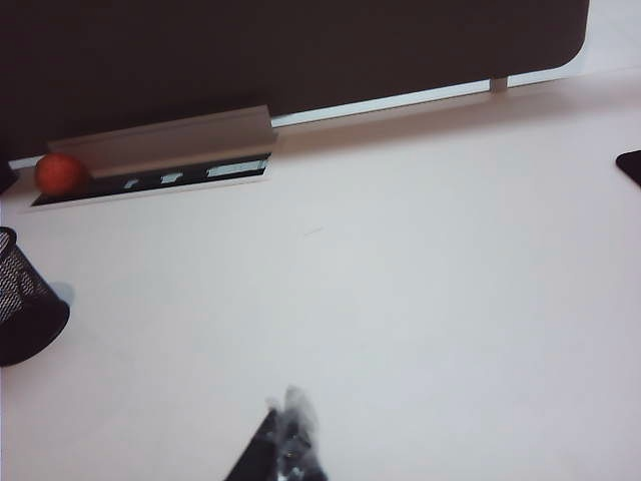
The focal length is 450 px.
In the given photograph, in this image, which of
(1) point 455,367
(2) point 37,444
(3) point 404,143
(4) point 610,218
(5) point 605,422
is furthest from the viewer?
(3) point 404,143

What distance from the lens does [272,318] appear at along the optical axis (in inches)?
15.60

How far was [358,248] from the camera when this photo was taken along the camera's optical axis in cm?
44.7

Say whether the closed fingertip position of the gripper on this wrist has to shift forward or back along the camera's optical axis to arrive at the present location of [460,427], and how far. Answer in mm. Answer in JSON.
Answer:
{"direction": "forward", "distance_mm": 190}

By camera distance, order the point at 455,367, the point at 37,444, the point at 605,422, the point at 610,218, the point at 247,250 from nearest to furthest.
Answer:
the point at 605,422
the point at 455,367
the point at 37,444
the point at 610,218
the point at 247,250

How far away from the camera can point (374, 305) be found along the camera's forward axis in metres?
0.382

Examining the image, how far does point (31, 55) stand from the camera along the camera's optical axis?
660 millimetres

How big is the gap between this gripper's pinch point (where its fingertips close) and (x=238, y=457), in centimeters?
23.0

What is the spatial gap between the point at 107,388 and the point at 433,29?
548 mm

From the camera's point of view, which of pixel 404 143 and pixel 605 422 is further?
pixel 404 143

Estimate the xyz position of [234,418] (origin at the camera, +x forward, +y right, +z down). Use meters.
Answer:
(0.326, -0.065, 0.128)

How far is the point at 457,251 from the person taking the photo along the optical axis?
1.352ft

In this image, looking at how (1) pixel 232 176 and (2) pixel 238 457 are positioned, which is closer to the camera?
(2) pixel 238 457

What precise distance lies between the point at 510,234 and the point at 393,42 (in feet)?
1.077

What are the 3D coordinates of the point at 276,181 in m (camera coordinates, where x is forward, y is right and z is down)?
(0.586, -0.064, -0.074)

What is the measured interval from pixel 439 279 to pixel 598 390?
0.463 ft

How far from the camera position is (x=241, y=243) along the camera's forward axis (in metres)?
0.496

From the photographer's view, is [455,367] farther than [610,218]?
No

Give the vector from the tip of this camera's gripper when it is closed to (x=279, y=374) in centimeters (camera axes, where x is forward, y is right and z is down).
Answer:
(25.2, -2.6, 6.6)

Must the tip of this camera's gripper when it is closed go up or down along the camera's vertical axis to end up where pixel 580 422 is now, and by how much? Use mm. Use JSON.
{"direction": "down", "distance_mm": 72}

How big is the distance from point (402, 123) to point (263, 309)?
14.12 inches

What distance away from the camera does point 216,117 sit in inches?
26.09

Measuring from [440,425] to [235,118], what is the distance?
0.512 meters

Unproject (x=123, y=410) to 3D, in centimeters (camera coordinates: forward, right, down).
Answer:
(35.3, -15.6, 13.2)

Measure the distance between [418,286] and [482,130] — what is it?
27.9 cm

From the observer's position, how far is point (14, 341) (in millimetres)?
419

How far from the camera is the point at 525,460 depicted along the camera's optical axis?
262 mm
